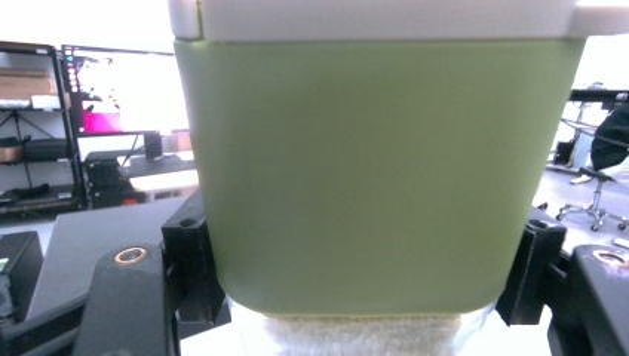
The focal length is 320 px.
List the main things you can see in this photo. Green container, black gripper fingers, shelves, screen, wheeled chair
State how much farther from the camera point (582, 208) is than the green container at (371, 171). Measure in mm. Roughly 2720 mm
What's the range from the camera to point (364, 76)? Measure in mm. Roughly 46 mm
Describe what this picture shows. A green container with a pale rim sits between two black gripper fingers, with shelves, a screen and a wheeled chair in a bright room behind it.
